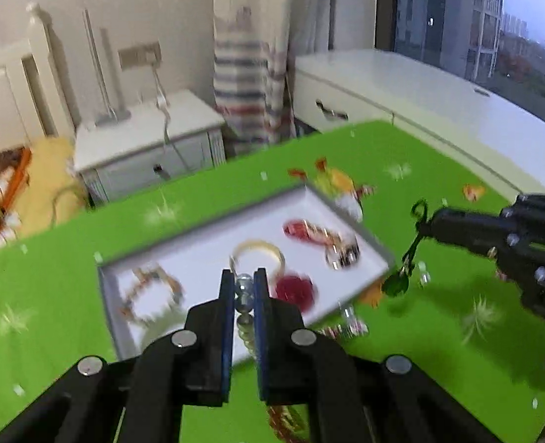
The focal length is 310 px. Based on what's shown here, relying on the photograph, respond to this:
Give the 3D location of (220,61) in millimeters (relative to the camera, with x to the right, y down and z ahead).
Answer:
(-174, -566, 968)

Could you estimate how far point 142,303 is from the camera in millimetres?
305

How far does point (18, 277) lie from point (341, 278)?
0.43 metres

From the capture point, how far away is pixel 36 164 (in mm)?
824

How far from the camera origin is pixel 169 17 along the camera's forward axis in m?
0.99

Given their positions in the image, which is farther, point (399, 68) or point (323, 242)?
point (399, 68)

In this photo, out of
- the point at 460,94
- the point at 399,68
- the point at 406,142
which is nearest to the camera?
the point at 406,142

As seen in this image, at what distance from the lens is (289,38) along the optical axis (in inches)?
31.00

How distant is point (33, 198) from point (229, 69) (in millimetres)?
784

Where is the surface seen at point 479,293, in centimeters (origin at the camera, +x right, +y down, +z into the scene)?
(25.6, 9.1, 30.6)

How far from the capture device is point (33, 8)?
24.91 inches

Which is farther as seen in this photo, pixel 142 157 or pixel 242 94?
pixel 242 94

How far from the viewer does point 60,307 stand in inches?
11.52

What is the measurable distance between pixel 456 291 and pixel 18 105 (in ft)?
4.62

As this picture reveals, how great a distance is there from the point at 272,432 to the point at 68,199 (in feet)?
2.69

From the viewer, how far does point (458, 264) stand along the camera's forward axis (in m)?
0.34

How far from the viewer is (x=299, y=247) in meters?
0.37

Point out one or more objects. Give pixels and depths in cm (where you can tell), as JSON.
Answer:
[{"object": "green cloth", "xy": [443, 348], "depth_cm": 26.3}, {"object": "white tray", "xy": [196, 243], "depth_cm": 36.5}, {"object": "silver bead chain", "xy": [243, 314]}, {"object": "green pendant", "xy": [395, 285]}]
